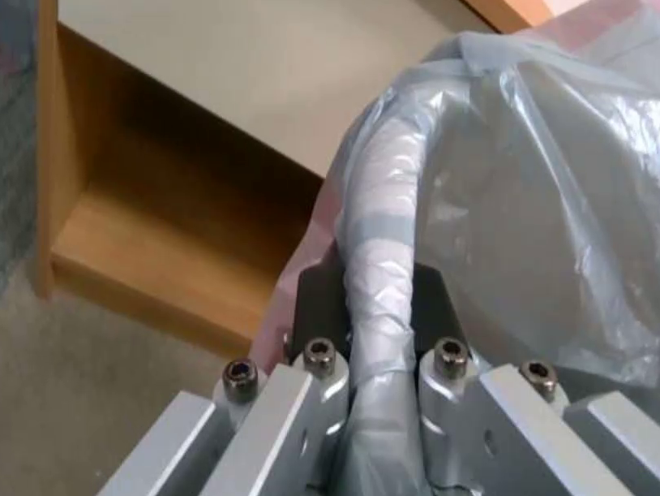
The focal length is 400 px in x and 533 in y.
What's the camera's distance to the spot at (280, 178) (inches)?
25.4

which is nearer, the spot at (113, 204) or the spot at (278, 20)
spot at (278, 20)

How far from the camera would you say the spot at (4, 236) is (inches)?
17.9

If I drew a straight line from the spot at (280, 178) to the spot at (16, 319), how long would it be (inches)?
14.6

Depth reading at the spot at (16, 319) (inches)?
16.6

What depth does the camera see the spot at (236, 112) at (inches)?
12.2

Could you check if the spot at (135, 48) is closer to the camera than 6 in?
no

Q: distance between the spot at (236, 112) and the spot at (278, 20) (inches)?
2.6

